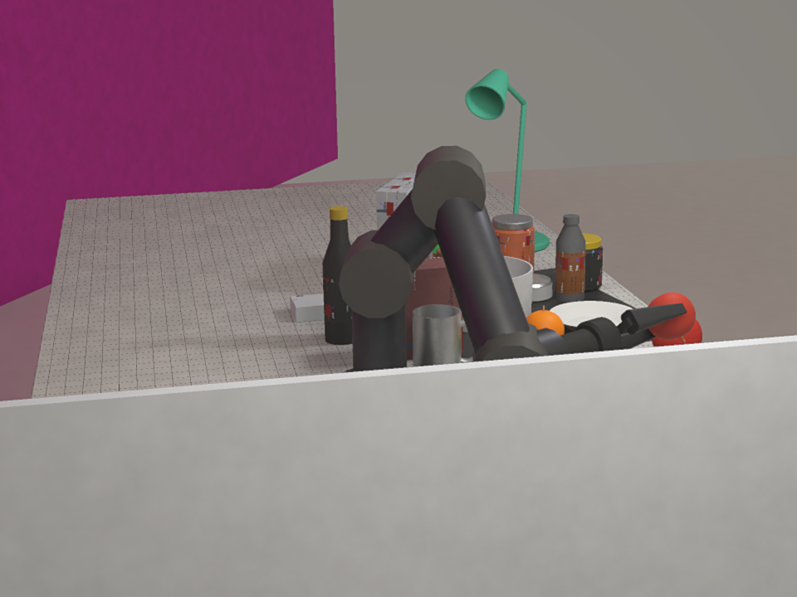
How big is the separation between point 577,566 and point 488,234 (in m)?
0.470

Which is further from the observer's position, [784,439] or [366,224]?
[366,224]

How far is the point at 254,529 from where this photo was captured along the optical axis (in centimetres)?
157.6

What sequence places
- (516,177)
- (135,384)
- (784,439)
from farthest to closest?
1. (516,177)
2. (135,384)
3. (784,439)

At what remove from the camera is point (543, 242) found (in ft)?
9.333

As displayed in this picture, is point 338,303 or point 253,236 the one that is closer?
point 338,303

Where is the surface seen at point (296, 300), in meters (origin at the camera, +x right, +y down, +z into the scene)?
(-0.184, 0.004, 2.429)

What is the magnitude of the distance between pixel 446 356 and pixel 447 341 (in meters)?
0.024

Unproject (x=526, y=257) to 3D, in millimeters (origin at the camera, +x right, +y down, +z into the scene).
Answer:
(248, -79, 2597)

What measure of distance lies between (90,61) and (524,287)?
11.052 feet

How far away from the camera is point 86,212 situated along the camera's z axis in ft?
10.691

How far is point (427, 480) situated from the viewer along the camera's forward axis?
1602mm

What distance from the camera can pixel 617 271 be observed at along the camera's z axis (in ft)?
17.013

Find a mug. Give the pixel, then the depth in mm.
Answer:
[437,335], 2058 mm

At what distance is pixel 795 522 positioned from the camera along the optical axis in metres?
1.720

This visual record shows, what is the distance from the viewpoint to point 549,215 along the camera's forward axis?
608.2 cm

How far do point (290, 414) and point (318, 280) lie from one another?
112.5cm

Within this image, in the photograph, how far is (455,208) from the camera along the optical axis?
73.38 inches
